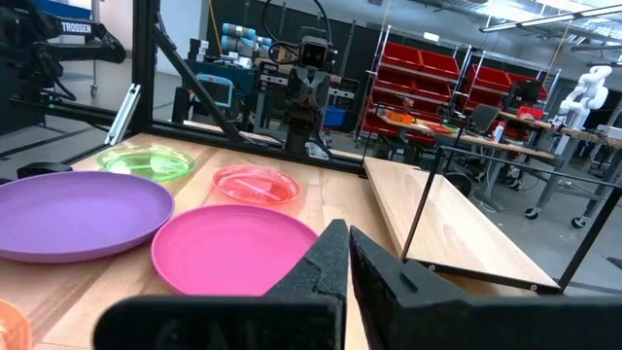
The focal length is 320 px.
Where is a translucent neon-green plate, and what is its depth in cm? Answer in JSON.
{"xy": [154, 161], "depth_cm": 57.4}
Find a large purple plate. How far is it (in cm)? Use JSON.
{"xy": [79, 215], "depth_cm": 37.6}
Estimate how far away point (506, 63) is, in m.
4.28
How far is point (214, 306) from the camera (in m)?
0.04
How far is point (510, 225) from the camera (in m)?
2.86
